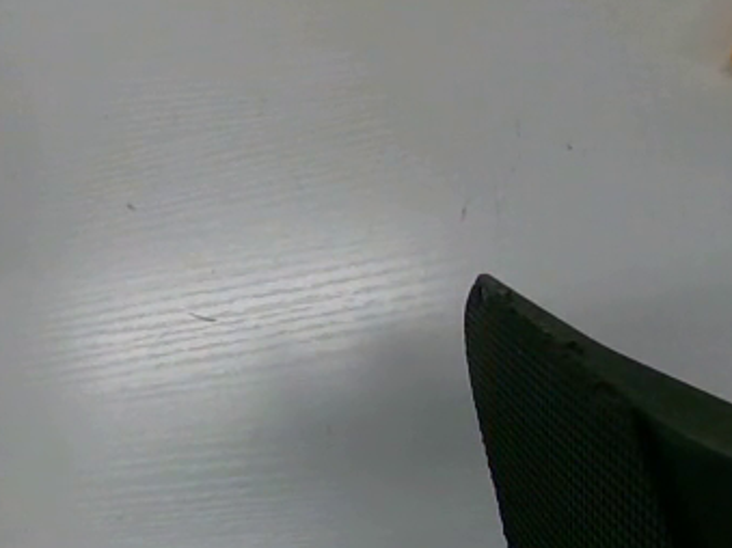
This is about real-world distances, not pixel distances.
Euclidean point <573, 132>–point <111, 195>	195 mm
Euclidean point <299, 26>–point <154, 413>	175 mm
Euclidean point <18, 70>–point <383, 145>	168 mm
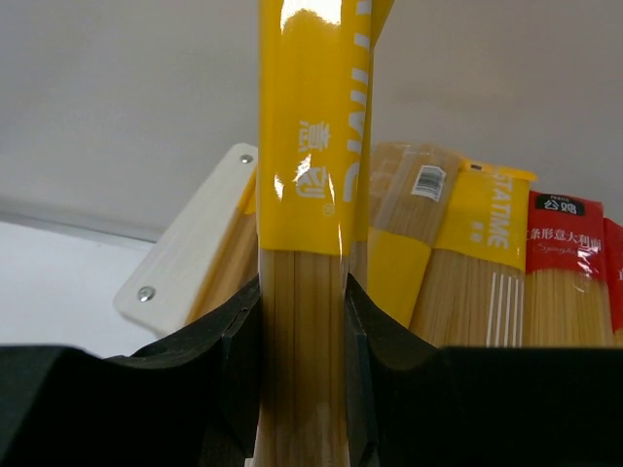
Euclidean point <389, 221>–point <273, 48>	216 mm
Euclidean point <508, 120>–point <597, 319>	200 mm
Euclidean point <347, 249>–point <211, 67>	337 mm
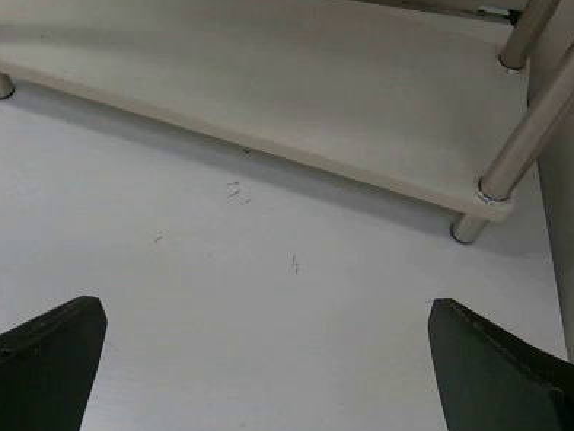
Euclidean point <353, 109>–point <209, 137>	144 mm
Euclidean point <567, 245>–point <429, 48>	229 mm
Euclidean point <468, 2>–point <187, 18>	364 mm
